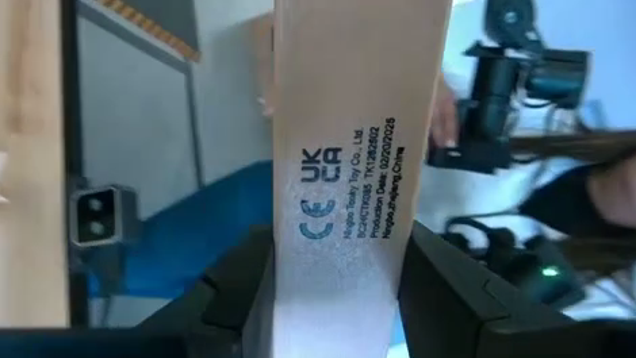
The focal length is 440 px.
**For this image, determine the depth of the plain wood bar located at column 353, row 124. (in cm)**
7.9cm

**Estimate the camera's range to the point at column 435, row 242. (in cm)**
9.5cm

**In this picture, how far from the camera is the point at column 110, row 188 (cm)?**
34.1cm

**Is it the case that the point at column 20, row 122 lies farther from the camera than the point at column 183, row 12?**
no

